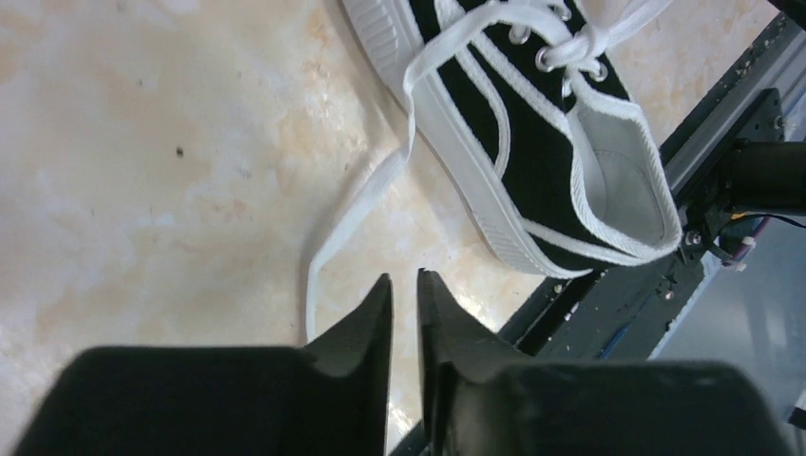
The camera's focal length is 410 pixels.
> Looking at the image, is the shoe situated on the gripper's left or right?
Right
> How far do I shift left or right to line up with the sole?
Left: 11 mm
